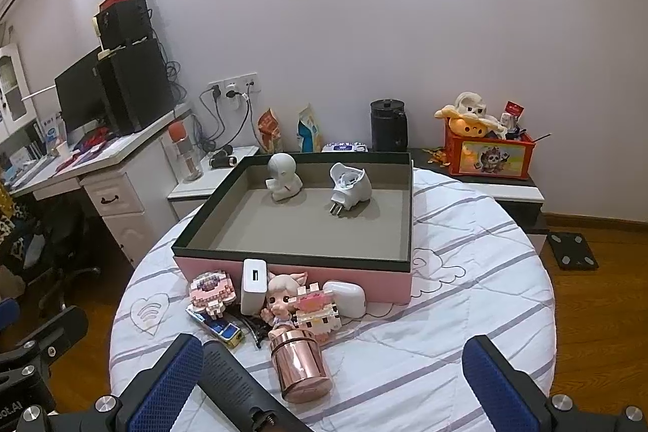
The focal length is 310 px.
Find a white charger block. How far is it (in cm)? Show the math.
Position in the image: (349, 296)
Edge pixels: (336, 304), (361, 288)
Span in the image = sqrt((361 - 336)^2 + (304 - 288)^2) = 30 px
Real span ≈ 2.9 cm
Depth = focal length * real span / span in the image = 310 * 2.9 / 30 = 30.0 cm
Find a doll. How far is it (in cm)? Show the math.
Position in the image: (281, 287)
Edge pixels: (275, 336), (288, 275)
Span in the image = sqrt((288 - 275)^2 + (336 - 275)^2) = 62 px
Real span ≈ 6.2 cm
Depth = focal length * real span / span in the image = 310 * 6.2 / 62 = 31.0 cm
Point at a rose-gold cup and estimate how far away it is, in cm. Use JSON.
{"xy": [304, 378], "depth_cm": 23.2}
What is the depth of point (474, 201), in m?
0.427
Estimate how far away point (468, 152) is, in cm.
100.2
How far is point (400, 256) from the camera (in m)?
0.367
